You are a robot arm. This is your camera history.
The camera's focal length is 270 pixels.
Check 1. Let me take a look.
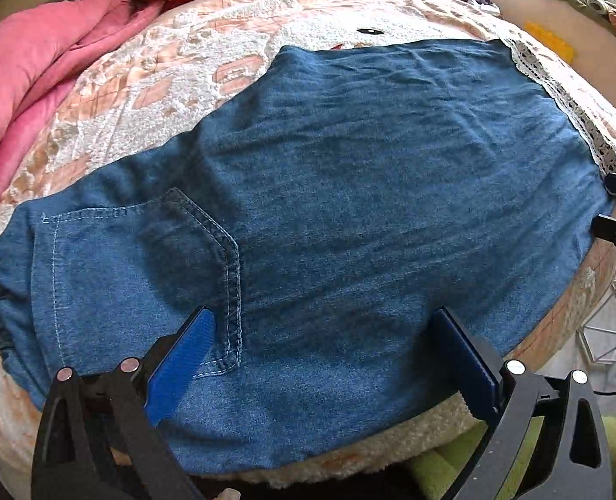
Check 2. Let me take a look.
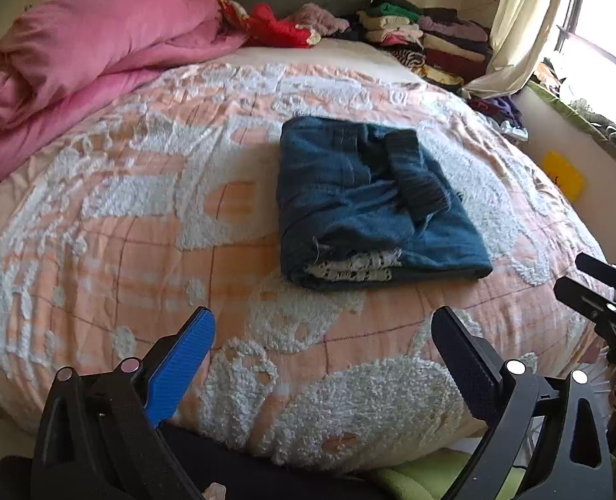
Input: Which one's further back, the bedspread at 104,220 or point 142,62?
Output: Seen from the camera, of the bedspread at 104,220 and point 142,62 the further one is point 142,62.
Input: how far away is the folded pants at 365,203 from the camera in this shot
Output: The estimated depth of the folded pants at 365,203 from the camera is 177 mm.
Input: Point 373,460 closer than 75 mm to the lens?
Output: No
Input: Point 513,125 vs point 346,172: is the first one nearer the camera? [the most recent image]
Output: No
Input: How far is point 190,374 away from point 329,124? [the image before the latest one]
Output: Going straight from point 190,374 to point 329,124 covers 138 mm.
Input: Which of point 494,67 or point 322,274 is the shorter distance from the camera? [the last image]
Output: Point 494,67 and point 322,274 differ in depth, and the closer of them is point 322,274.
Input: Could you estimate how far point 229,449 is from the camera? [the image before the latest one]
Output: Seen from the camera, point 229,449 lies at a depth of 86 mm.
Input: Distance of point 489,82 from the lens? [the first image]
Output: From the lens, point 489,82 is about 151 mm away.
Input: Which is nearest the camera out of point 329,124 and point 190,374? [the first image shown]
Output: From the camera's viewpoint, the closer of point 329,124 and point 190,374 is point 190,374.
